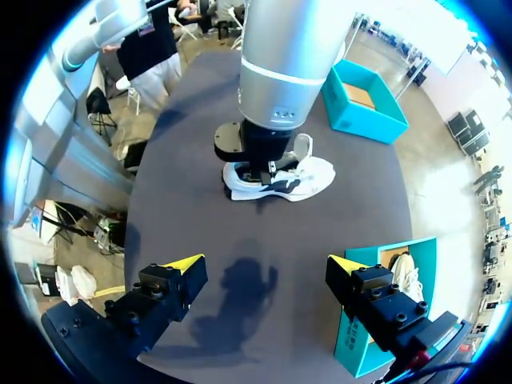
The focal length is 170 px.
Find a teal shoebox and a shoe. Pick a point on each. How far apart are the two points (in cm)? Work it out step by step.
Teal shoebox: pixel (382, 124), depth ≈ 45.7 cm
Shoe: pixel (302, 175), depth ≈ 38.6 cm
Offset across the image ≈ 39.0 cm
Depth offset = 45.7 − 38.6 = 7.1 cm
Total distance = √(offset across the image² + depth offset²) = √(39.0² + 7.1²) = 39.6 cm
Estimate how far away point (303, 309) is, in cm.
36.3
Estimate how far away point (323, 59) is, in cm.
11.0
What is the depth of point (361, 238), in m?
0.432
